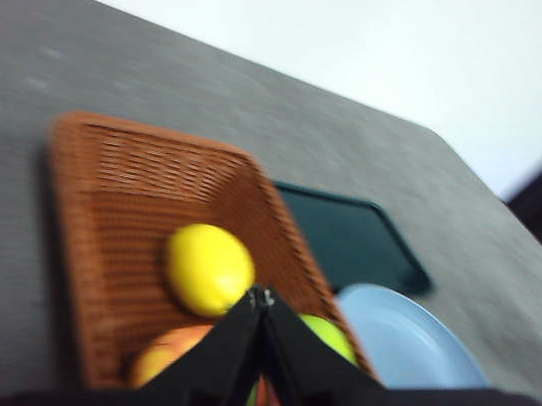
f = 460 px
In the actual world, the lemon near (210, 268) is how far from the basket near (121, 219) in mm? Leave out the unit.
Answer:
102
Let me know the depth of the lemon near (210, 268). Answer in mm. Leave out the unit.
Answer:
319
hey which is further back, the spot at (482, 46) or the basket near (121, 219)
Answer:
spot at (482, 46)
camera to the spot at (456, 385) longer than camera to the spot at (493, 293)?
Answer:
no
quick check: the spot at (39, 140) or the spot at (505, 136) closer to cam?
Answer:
spot at (39, 140)
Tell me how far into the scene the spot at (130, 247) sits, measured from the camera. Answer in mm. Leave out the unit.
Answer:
356
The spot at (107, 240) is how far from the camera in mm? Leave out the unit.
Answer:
349
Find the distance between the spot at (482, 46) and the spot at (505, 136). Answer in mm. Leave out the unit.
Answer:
346
